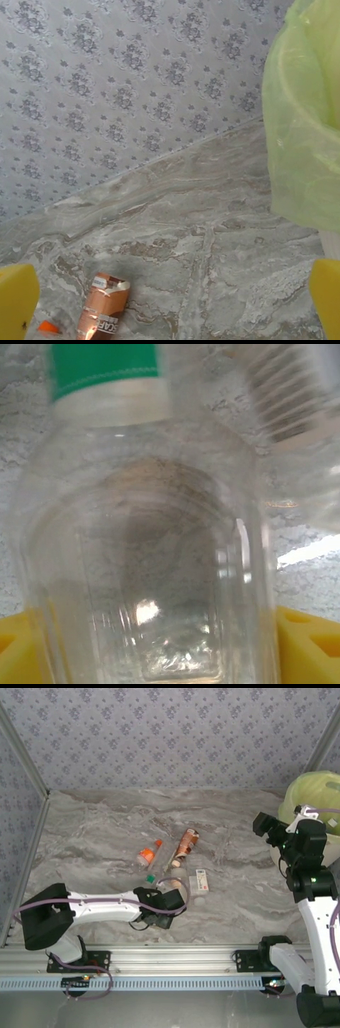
Query: From the camera's point of view, is the point at <280, 564> more than 8 centimetres away?
A) Yes B) No
Result: A) Yes
Query: How far is it from the point at <280, 564> over to the point at <147, 491>?
A) 2.7 centimetres B) 1.2 centimetres C) 5.8 centimetres
Result: C) 5.8 centimetres
Query: What is the distance between the camera and the point at <112, 581>?
A) 5.9 centimetres B) 11.1 centimetres C) 3.1 centimetres D) 21.1 centimetres
Result: B) 11.1 centimetres
Query: Estimate the camera's range to the point at <105, 463>.
A) 10.5 centimetres B) 4.9 centimetres
Result: A) 10.5 centimetres
Query: For this image, determine the depth of the point at <113, 471>.
A) 46.4 centimetres B) 22.1 centimetres C) 10.5 centimetres D) 97.7 centimetres
Result: C) 10.5 centimetres
Query: How distant is the point at <113, 471> from the point at <44, 375>?
A) 8.6 centimetres B) 2.3 centimetres C) 4.4 centimetres
Result: C) 4.4 centimetres
Query: The point at <251, 499> — depth?
A) 15.6 centimetres B) 10.5 centimetres
Result: B) 10.5 centimetres
